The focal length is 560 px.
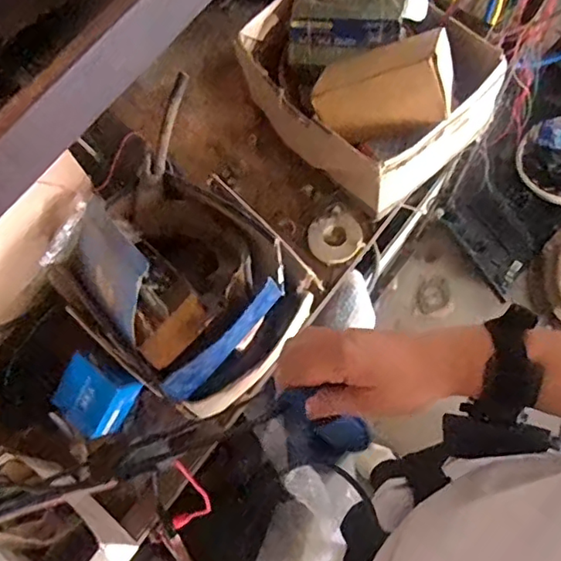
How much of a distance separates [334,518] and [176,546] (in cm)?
41.1

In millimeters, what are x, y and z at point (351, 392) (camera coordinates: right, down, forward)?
(50, 78, 387)

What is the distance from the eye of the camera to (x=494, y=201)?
142.3cm

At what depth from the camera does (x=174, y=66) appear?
3.403 ft

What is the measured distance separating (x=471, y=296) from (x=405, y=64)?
0.846 metres

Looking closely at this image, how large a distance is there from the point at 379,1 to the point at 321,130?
201 millimetres

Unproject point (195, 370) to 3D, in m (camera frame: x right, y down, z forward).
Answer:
(-0.100, 0.106, 0.657)

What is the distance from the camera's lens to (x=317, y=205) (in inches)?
35.21

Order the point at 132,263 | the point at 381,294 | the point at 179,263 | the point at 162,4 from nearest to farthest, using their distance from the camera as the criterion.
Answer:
the point at 162,4 → the point at 132,263 → the point at 179,263 → the point at 381,294

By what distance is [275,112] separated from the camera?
0.822m

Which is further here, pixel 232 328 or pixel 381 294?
pixel 381 294

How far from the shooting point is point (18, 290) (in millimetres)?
787

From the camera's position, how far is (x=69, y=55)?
0.273 metres

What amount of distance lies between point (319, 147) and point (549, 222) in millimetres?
863

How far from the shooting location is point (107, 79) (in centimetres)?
27.9

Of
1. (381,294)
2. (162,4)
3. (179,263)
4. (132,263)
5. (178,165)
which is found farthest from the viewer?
(381,294)

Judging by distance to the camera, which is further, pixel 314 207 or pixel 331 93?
pixel 314 207

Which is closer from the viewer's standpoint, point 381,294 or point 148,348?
point 148,348

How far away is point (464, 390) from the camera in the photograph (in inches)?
15.81

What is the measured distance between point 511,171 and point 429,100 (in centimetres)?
78.7

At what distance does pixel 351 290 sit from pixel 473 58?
0.497 meters

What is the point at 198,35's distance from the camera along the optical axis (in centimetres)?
103.8

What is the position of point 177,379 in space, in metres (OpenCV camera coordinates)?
(-0.120, 0.117, 0.654)
